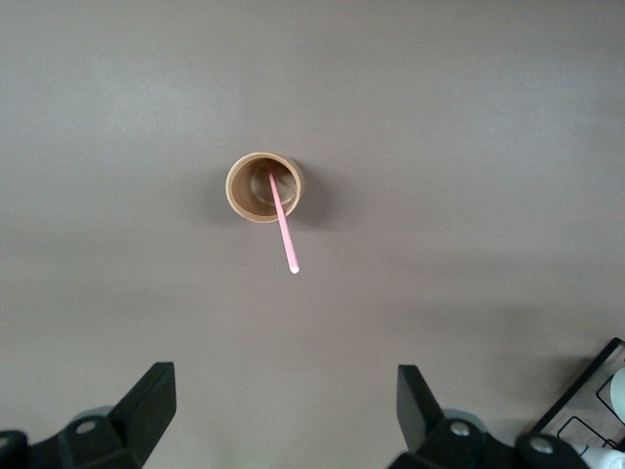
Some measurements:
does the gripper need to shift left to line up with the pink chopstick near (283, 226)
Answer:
yes
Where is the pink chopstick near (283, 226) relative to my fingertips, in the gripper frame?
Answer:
1.9 cm to the left; 4.3 cm up; 23.7 cm forward
